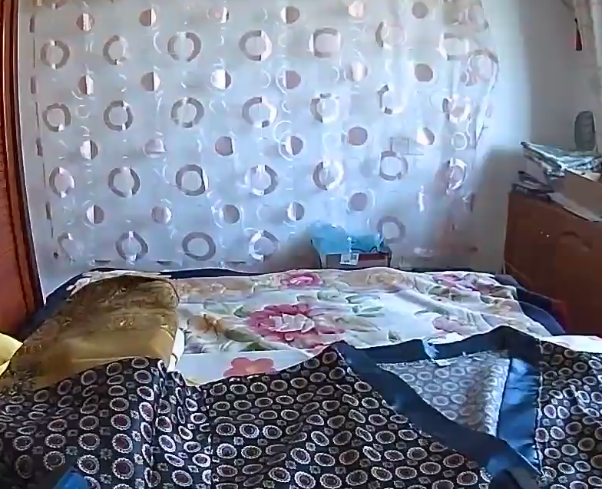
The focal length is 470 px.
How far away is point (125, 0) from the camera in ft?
6.196

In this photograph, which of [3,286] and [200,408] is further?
[3,286]

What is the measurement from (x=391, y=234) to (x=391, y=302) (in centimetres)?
97.1

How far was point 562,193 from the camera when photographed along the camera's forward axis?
1.905 metres

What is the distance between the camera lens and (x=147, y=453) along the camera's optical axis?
0.292 metres

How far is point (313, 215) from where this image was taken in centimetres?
221.9

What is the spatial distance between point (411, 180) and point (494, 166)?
18.12 inches

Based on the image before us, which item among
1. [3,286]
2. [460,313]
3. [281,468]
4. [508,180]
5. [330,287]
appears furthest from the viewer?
[508,180]

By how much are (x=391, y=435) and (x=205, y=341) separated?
0.781 meters

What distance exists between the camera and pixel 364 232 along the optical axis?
225.1 cm

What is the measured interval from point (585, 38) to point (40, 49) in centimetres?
256.8

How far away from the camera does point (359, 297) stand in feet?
4.512

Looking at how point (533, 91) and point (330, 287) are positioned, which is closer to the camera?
point (330, 287)

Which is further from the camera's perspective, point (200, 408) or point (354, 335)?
point (354, 335)

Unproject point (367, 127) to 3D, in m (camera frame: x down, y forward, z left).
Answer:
(-0.552, 2.150, -0.304)

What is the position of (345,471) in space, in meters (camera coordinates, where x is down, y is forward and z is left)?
(0.164, 0.317, -0.033)

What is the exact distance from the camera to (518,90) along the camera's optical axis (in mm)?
2194

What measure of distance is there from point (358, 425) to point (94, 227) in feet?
6.656

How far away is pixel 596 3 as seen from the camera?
1743 millimetres

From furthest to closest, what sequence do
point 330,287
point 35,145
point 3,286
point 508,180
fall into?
point 508,180 → point 35,145 → point 330,287 → point 3,286

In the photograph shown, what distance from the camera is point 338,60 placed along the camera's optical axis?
2.068m

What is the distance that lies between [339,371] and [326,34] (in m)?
1.936

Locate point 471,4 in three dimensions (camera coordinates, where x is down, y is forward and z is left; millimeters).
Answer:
(-1228, 2041, -825)
